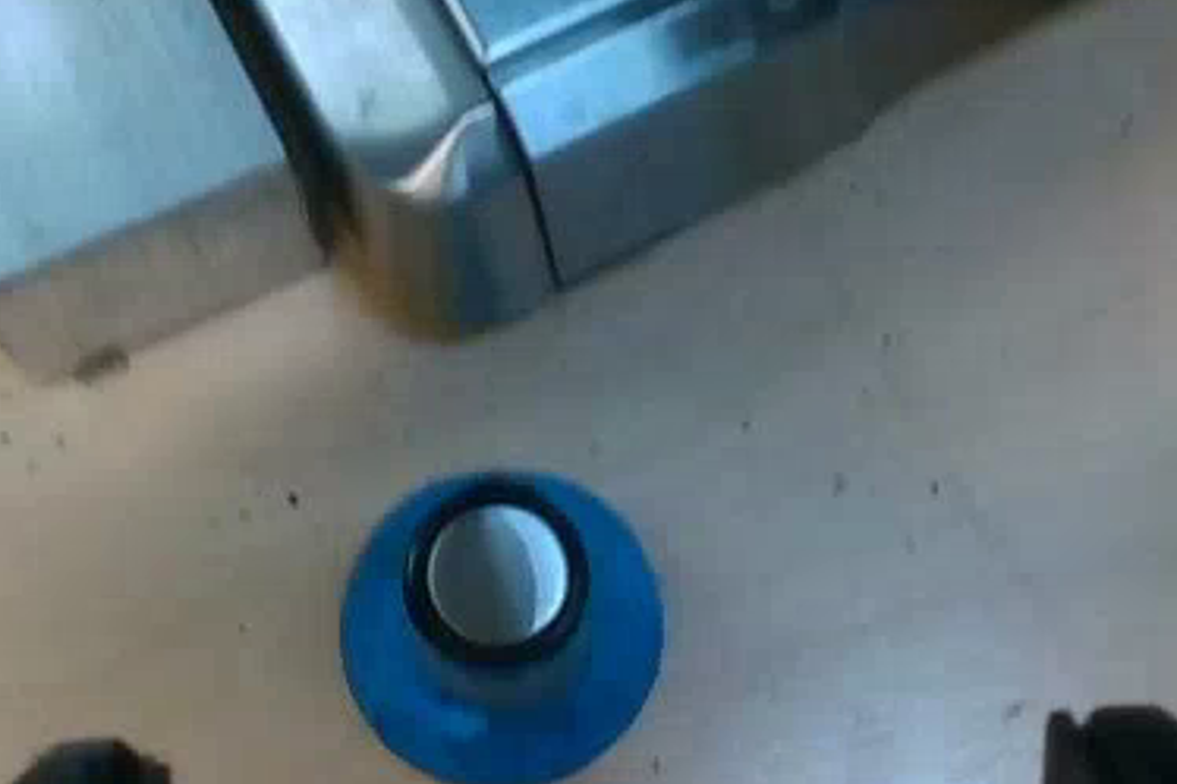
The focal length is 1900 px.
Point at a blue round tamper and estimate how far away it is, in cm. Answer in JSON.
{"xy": [501, 599], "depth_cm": 24.0}
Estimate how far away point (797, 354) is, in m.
0.321
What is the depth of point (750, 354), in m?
0.321
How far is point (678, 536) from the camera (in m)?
0.313
